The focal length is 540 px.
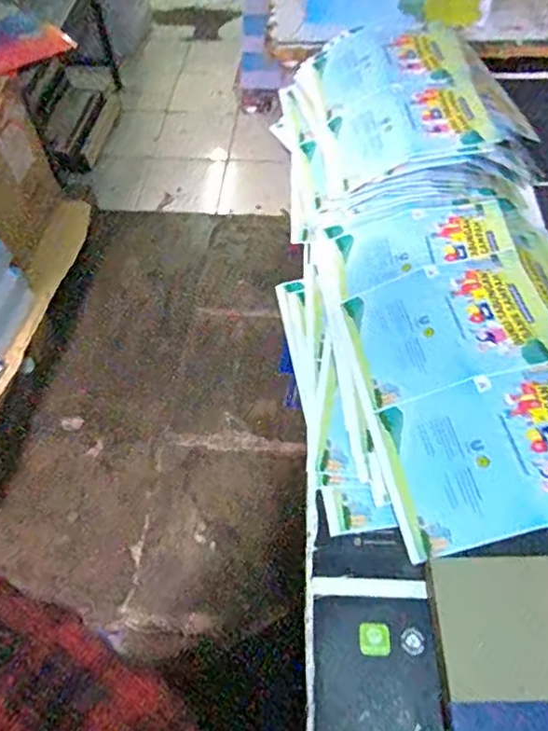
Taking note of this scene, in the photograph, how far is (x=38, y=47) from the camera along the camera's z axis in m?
1.77

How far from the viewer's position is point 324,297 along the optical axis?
675 mm

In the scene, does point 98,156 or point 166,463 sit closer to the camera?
point 166,463

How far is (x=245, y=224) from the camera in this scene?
77.97 inches

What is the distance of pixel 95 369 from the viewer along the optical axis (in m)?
1.61

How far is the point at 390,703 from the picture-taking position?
1.500ft

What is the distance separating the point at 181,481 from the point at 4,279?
716mm

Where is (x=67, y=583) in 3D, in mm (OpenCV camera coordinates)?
(-477, 502, 1281)

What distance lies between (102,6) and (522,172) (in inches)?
84.73

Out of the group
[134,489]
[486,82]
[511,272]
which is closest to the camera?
[511,272]

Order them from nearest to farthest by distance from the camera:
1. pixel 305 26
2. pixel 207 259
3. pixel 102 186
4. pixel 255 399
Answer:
pixel 305 26 < pixel 255 399 < pixel 207 259 < pixel 102 186

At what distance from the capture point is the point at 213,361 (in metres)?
1.65

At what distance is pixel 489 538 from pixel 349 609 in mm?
140

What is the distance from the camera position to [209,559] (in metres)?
1.32

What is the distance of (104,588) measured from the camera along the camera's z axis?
126.9cm

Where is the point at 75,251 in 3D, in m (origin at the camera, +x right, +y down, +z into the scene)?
(-0.635, -0.367, 1.739)

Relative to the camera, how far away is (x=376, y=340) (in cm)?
61.5

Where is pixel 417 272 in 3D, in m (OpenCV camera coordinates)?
(0.170, -0.110, 0.637)

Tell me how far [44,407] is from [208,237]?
81.1cm

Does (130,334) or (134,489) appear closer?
(134,489)

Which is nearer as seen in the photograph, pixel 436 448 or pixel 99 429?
pixel 436 448

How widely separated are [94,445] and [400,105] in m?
1.14

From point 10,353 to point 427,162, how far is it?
122.8cm
